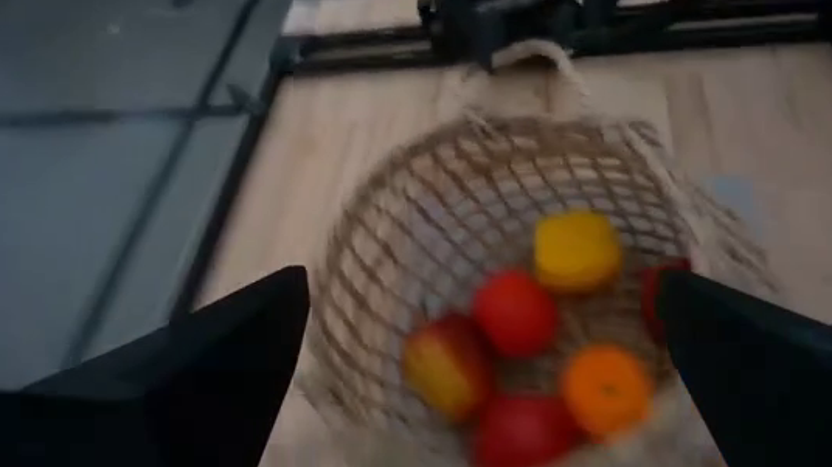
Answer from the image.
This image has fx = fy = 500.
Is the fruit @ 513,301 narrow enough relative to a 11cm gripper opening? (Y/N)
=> Y
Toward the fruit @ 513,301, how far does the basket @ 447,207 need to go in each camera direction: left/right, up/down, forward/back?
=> 5.5cm to the right / 7.9cm down / 5.5cm back
